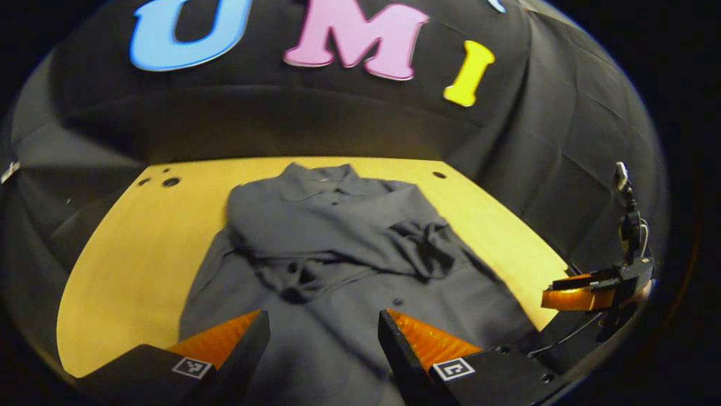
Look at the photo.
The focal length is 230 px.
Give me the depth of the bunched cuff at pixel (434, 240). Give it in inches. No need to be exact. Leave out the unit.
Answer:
12
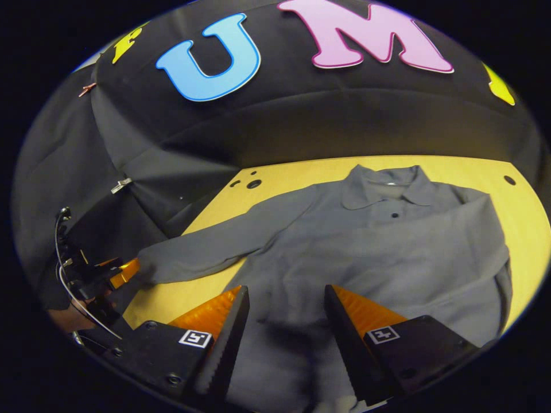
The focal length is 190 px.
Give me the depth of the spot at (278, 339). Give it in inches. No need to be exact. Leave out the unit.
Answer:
7
